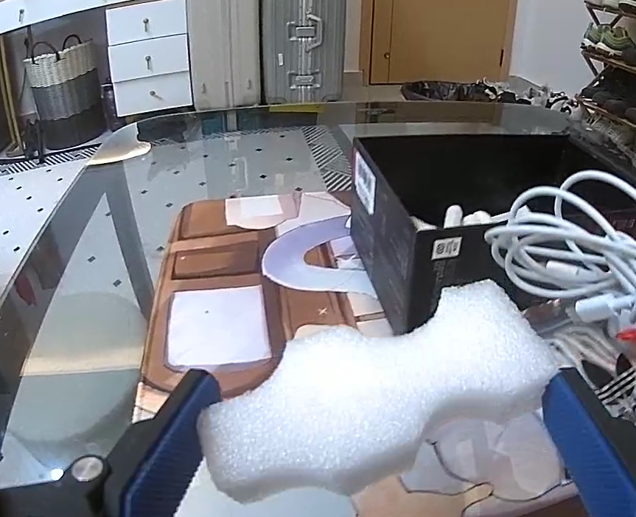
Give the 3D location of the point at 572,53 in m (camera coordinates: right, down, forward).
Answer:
(1.276, -1.064, 1.881)

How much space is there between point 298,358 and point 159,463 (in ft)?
0.15

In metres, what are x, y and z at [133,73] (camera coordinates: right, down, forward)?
(-0.800, -0.761, 1.688)

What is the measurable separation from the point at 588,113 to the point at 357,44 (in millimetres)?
1254

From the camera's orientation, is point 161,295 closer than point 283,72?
Yes

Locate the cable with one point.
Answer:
(579, 246)

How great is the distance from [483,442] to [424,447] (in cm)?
2.8

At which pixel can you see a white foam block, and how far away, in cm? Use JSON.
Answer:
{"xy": [388, 394], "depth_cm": 10.3}

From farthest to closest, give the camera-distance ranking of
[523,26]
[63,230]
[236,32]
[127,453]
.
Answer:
1. [523,26]
2. [236,32]
3. [63,230]
4. [127,453]

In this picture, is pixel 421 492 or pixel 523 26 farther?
pixel 523 26

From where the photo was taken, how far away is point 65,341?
24.0 cm

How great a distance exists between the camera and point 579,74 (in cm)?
188.1

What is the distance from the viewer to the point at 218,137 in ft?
1.67

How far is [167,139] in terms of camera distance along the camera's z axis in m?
0.52

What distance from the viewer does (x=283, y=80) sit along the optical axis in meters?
1.81

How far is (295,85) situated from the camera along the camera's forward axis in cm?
182.1

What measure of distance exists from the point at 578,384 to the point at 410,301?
0.12 metres

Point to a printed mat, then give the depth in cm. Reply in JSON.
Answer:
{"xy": [211, 290], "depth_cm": 27.5}

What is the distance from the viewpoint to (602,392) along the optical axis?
0.17 metres

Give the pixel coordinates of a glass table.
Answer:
(93, 217)

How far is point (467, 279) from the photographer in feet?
0.68
